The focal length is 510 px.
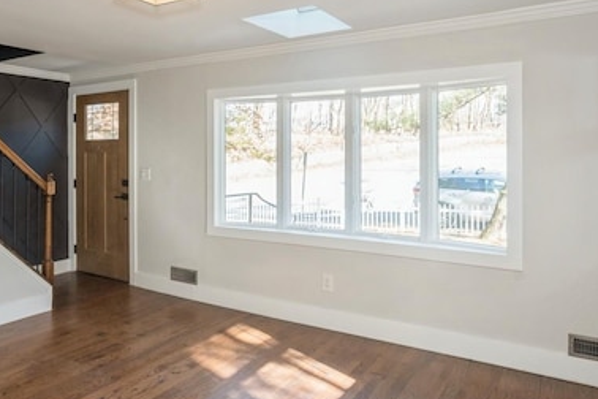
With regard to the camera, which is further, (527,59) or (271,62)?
(271,62)

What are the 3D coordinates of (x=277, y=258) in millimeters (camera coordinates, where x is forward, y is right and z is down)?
(4510, -201, 515)

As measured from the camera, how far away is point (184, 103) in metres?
4.91

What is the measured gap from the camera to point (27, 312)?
430 cm

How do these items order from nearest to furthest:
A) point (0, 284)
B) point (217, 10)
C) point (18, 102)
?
point (217, 10) → point (0, 284) → point (18, 102)

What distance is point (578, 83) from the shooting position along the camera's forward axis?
3.32 meters

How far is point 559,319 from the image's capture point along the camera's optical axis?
3.48 m

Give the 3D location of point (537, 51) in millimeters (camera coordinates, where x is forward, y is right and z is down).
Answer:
(3428, 1524, -962)

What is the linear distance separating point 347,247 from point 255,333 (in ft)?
3.29

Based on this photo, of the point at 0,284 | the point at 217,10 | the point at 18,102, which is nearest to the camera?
the point at 217,10

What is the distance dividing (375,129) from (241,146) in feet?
4.36

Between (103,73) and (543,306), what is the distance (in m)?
4.70

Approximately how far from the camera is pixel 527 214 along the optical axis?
352 cm

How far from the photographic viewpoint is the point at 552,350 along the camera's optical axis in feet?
11.5

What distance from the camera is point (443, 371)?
139 inches

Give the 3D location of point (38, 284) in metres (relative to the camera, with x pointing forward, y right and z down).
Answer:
(4.40, -2.33, 0.76)

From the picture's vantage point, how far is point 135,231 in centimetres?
533

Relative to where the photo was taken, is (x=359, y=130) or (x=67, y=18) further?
(x=359, y=130)

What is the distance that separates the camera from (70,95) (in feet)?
18.9

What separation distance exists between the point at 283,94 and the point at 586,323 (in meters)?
2.74

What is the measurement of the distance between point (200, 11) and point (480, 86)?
201 cm

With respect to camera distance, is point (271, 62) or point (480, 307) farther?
point (271, 62)

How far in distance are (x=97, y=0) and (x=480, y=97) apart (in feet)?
8.69
